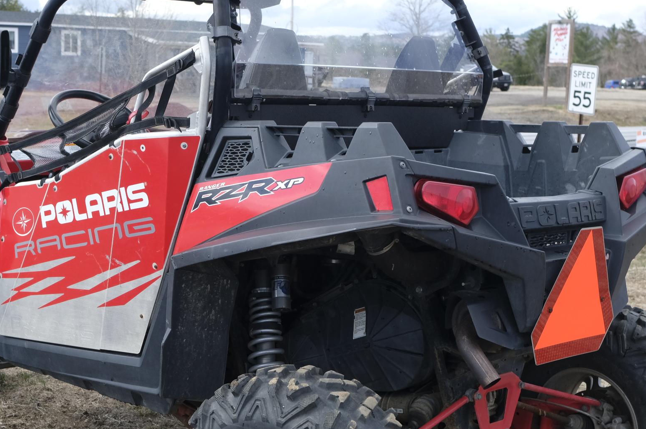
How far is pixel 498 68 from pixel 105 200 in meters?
1.91

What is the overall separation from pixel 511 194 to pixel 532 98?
40.1 metres

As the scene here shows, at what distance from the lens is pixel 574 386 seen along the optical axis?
449 centimetres

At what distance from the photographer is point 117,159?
3.81 m

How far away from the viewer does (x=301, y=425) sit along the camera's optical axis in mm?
3024

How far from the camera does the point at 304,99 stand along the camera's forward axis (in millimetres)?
3902

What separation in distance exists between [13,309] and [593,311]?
243 centimetres

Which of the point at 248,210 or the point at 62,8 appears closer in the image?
the point at 248,210

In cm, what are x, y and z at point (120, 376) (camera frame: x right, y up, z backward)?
(-78, -63, -394)

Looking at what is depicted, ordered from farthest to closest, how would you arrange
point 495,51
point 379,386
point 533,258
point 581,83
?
point 581,83
point 495,51
point 379,386
point 533,258

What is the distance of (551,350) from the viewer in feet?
11.2

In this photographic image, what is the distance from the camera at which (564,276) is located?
342 cm

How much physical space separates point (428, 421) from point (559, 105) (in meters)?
35.9

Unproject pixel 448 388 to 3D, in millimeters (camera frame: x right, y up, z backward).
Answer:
(462, -646, -3856)

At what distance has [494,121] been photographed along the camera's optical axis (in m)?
4.47

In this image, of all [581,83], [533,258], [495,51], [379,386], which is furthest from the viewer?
[581,83]

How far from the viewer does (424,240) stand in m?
3.10

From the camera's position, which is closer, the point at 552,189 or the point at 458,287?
the point at 458,287

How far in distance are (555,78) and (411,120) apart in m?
58.0

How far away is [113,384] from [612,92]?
188 feet

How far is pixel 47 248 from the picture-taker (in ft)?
13.8

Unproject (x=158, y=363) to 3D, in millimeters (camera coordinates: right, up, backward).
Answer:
(-602, -546, -3749)
